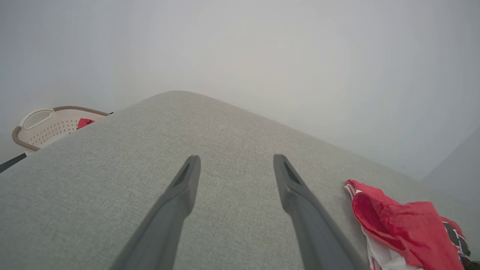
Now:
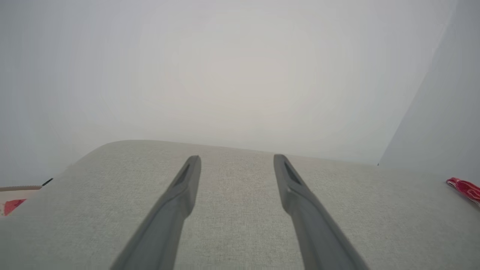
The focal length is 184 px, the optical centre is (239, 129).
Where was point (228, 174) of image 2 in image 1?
[278, 140]
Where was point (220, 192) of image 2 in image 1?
[271, 150]
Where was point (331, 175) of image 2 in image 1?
[374, 169]
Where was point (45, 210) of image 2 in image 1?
[132, 123]
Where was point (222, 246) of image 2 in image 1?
[269, 188]
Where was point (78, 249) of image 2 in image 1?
[158, 156]
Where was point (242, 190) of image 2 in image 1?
[290, 155]
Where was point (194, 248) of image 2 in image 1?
[247, 182]
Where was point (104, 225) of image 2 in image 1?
[178, 146]
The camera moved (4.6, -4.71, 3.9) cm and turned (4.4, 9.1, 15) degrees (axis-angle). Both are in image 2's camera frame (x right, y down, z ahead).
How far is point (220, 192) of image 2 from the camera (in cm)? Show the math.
In image 1: (271, 150)
Lens distortion: small
Without the rotation = (271, 150) rotated by (-4.4, -9.1, -15) degrees = (248, 159)
Disparity in y = 159 - 192 = -33 px
Pixels from centre = 159 - 129 = 30 px
Depth = (focal length * move down - pixels from centre * move ahead) / disparity = (184 * (-4.71) - 30 * 3.9) / (-33) = (-866.64 - 117) / (-33) = -983.64 / (-33) = 29.8 cm
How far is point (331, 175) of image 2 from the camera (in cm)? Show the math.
In image 1: (374, 169)
Lens distortion: small
Without the rotation = (374, 169) rotated by (-4.4, -9.1, -15) degrees = (342, 149)
Disparity in y = 149 - 175 = -26 px
Pixels from centre = 149 - 129 = 20 px
Depth = (focal length * move down - pixels from centre * move ahead) / disparity = (184 * (-4.71) - 20 * 3.9) / (-26) = (-866.64 - 78) / (-26) = -944.64 / (-26) = 36.3 cm
